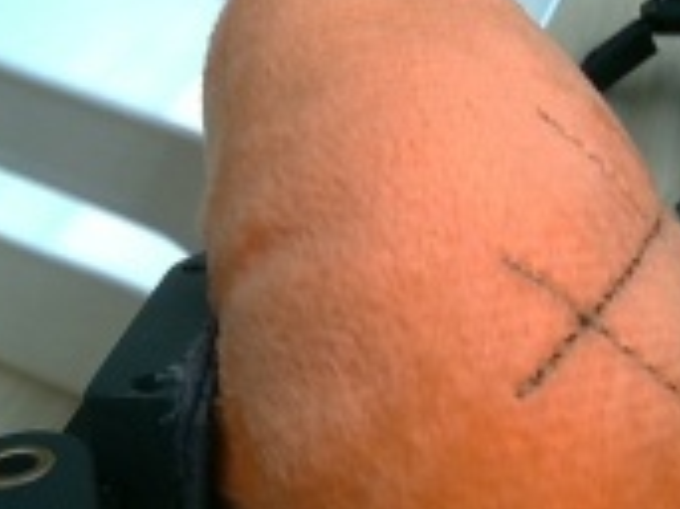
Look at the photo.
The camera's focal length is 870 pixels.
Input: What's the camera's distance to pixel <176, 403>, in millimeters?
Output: ~72 millimeters
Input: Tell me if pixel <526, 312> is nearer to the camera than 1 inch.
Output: no
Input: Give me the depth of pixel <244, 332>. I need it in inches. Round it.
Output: ~3 inches
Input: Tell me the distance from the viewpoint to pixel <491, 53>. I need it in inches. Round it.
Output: ~4 inches
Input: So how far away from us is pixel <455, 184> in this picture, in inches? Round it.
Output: ~3 inches
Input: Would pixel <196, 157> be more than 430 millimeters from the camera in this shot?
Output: no
